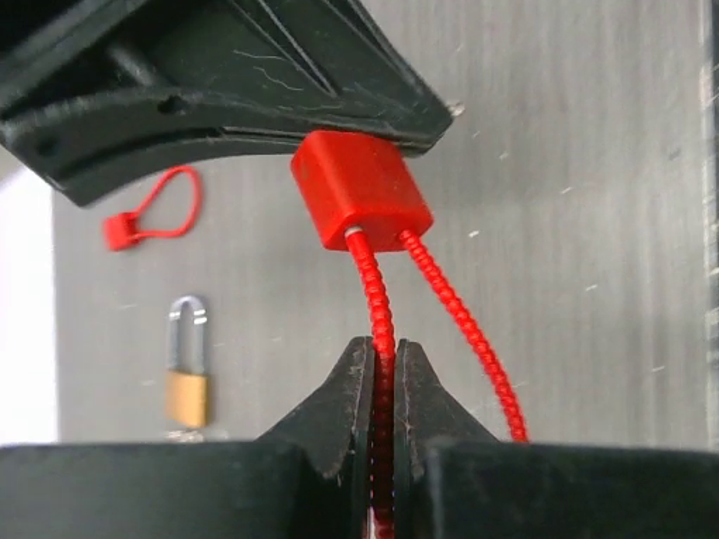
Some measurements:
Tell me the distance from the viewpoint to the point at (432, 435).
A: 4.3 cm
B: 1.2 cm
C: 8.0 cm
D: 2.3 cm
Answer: C: 8.0 cm
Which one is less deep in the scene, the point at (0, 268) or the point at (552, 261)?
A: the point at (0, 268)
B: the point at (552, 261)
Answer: B: the point at (552, 261)
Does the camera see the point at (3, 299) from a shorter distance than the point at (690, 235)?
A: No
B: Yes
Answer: A: No
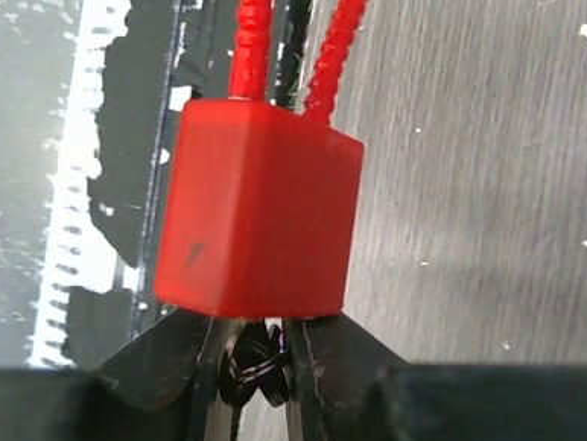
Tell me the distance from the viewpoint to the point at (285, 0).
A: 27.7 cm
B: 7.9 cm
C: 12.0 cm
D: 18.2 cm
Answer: A: 27.7 cm
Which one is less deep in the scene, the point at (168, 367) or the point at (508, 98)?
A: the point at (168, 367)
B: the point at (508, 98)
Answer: A: the point at (168, 367)
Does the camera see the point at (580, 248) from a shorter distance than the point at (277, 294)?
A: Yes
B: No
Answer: B: No
